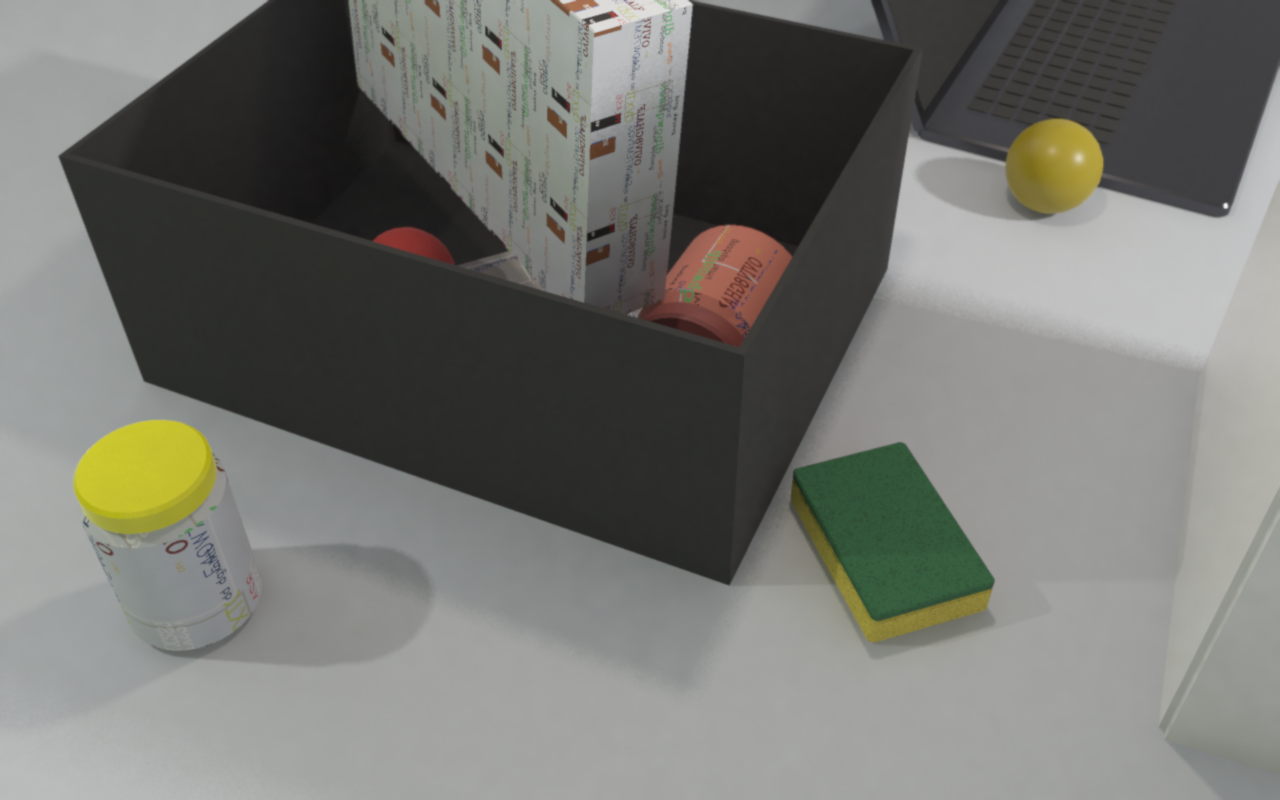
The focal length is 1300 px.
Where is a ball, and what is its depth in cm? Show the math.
Position in the image: (1054, 166)
Endpoints: (1019, 201), (1088, 131)
Span in the image = sqrt((1088 - 1019)^2 + (201 - 131)^2) = 98 px
True span ≈ 6.5 cm
Distance = focal length * true span / span in the image = 1300 * 6.5 / 98 = 86.2 cm
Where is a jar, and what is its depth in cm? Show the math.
Position in the image: (168, 534)
Endpoints: (122, 427), (217, 640)
Span in the image = sqrt((217 - 122)^2 + (640 - 427)^2) = 233 px
True span ≈ 12.1 cm
Distance = focal length * true span / span in the image = 1300 * 12.1 / 233 = 67.5 cm
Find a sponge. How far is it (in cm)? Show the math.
Position in the image: (890, 541)
Endpoints: (846, 455), (938, 623)
Span in the image = sqrt((938 - 846)^2 + (623 - 455)^2) = 192 px
True span ≈ 11.0 cm
Distance = focal length * true span / span in the image = 1300 * 11.0 / 192 = 74.5 cm
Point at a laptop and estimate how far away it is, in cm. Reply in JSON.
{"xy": [1104, 76], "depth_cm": 105.9}
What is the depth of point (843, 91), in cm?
82.2
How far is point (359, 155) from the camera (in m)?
0.97
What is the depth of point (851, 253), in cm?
76.1
